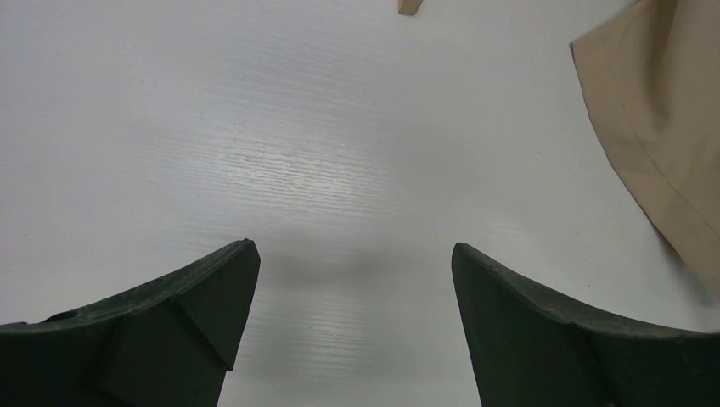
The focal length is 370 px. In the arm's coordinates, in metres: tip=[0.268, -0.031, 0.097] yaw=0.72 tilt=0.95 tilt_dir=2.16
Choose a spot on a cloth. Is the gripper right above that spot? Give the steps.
Cloth: pixel (649, 55)
Going straight down, the gripper lands at: (333, 240)
Error right in the image ≈ 0.251 m
Error up in the image ≈ 0.147 m
Image right, in the arm's axes = (cos(yaw), sin(yaw)) = (cos(0.72), sin(0.72)) = (0.752, 0.659)
Image up, in the arm's axes = (-sin(yaw), cos(yaw)) = (-0.659, 0.752)
Move = error right × image right + error up × image up = 0.251 × (0.752, 0.659) + 0.147 × (-0.659, 0.752) = (0.092, 0.276) m
New position = tip + move = (0.268, -0.031) + (0.092, 0.276) = (0.360, 0.245) m
Length of the move = √(0.092² + 0.276²) = 0.291 m
Lined up (within 0.02 m)? 0.291 ≥ 0.02, so no
